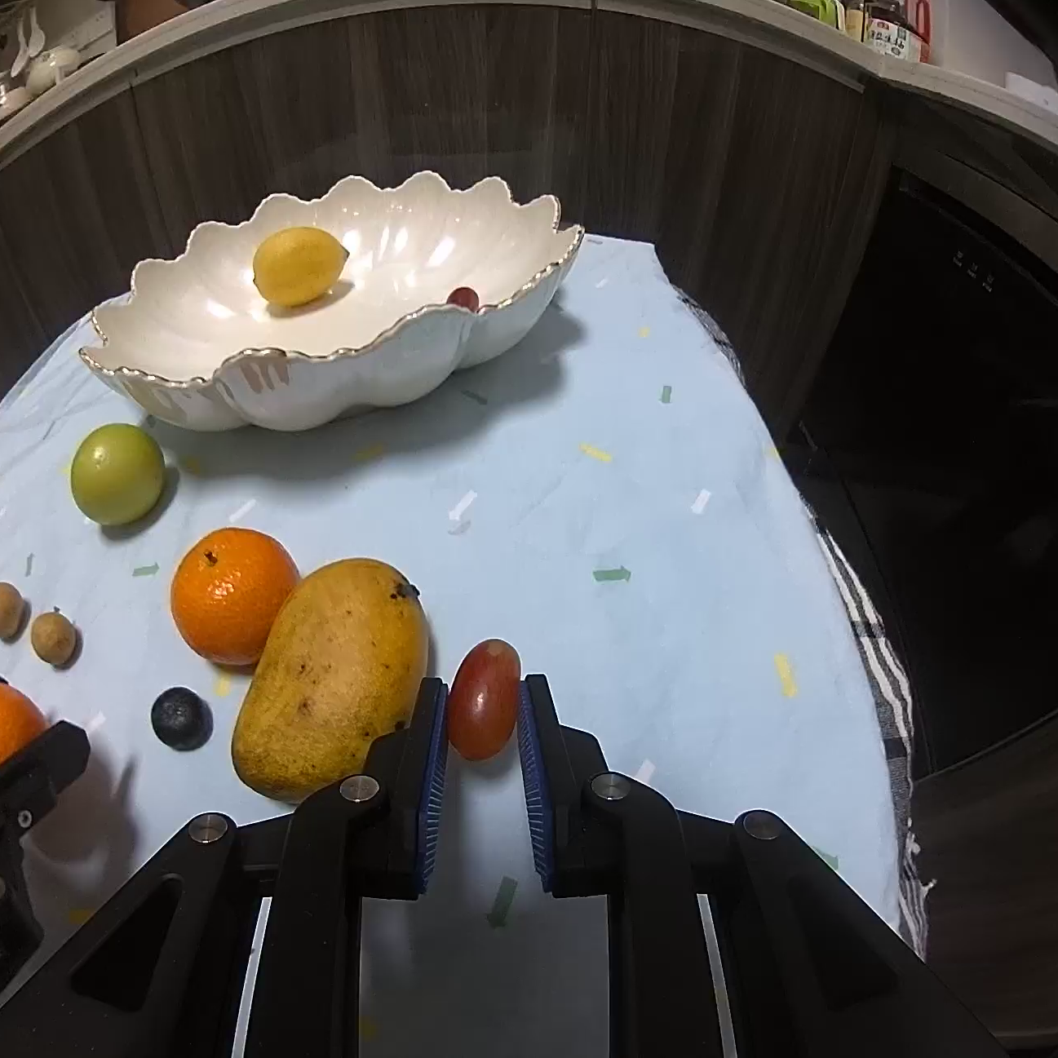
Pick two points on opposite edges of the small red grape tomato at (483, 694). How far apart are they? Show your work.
Physical size ≈ 3.0 cm
Opposite edges: (478, 761), (489, 639)
Size in pixels = √((489 - 478)² + (761 - 639)²) = 122 px
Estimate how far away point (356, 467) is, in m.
0.21
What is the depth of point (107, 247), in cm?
50.9
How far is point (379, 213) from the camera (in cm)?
31.0
